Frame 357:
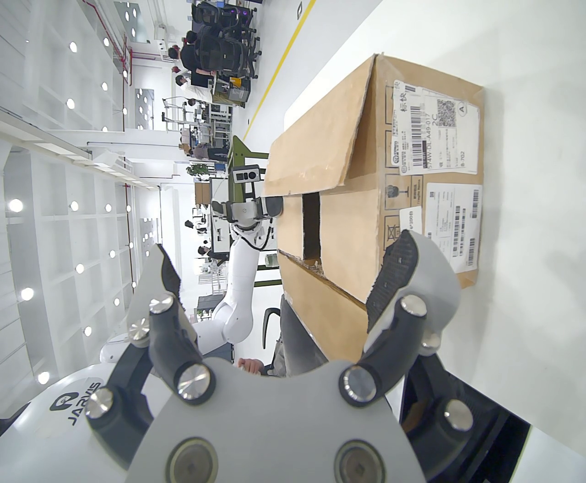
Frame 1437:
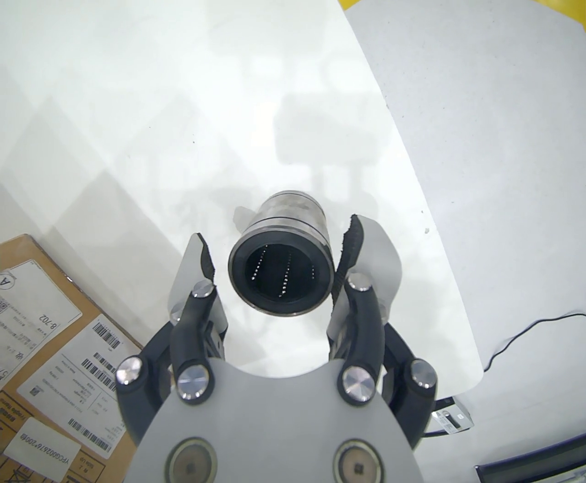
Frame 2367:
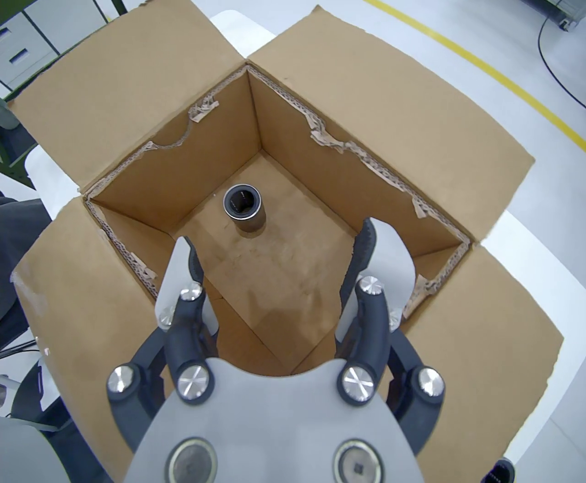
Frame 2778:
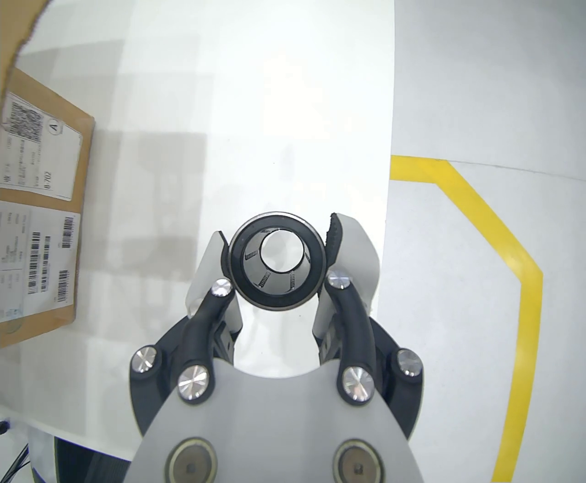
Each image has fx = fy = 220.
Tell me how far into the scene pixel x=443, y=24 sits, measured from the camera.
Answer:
Roughly 0.80 m.
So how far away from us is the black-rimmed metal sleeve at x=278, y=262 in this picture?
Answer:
Maybe 0.22 m.
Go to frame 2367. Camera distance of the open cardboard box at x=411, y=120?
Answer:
Around 0.20 m.
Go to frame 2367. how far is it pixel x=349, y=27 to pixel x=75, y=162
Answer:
That's roughly 0.33 m.
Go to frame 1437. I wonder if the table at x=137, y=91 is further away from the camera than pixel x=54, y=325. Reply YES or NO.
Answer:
NO
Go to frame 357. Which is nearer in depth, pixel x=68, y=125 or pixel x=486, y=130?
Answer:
I'd say pixel x=486, y=130.
